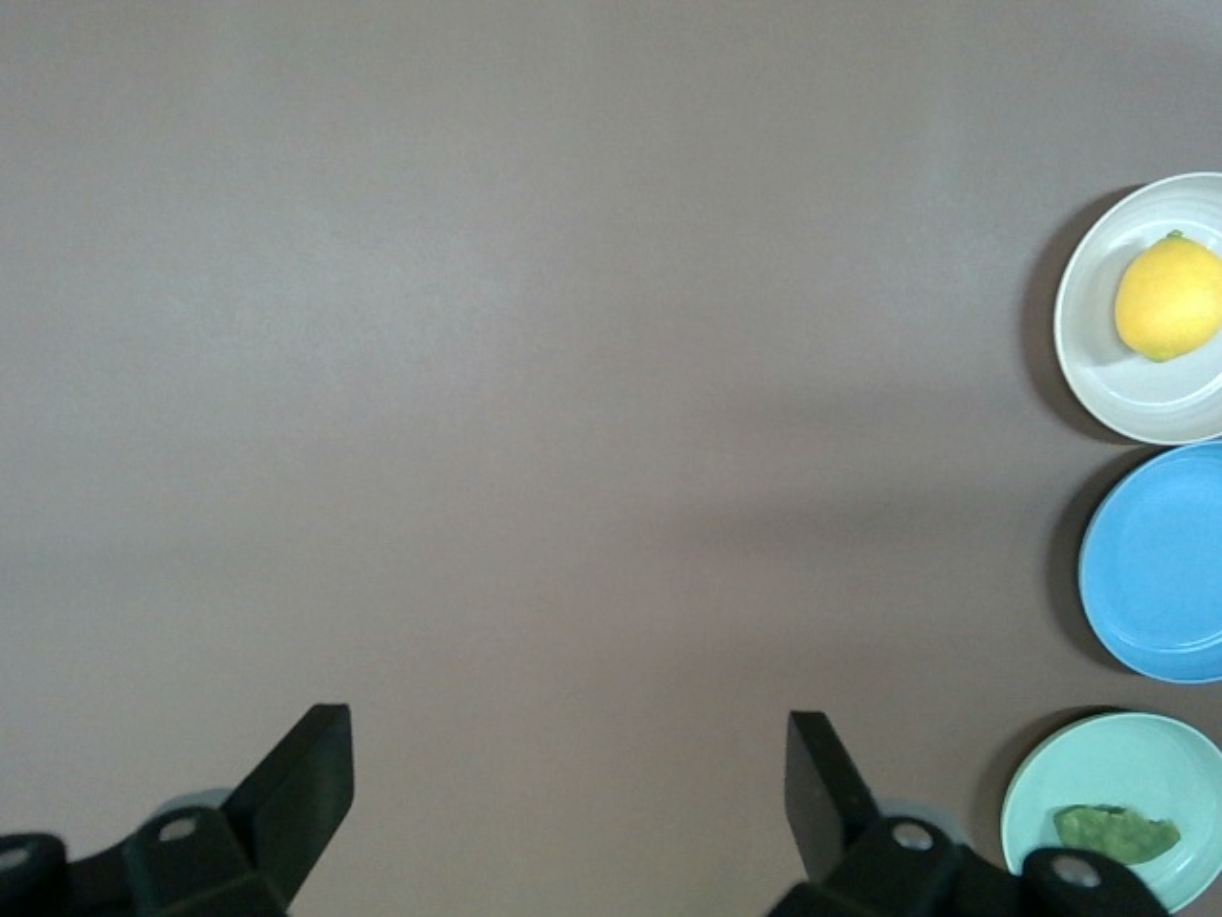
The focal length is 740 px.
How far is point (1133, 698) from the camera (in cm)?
61.8
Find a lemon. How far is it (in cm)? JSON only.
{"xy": [1167, 297], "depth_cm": 50.6}
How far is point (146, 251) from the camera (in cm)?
54.7
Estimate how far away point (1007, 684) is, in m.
0.61
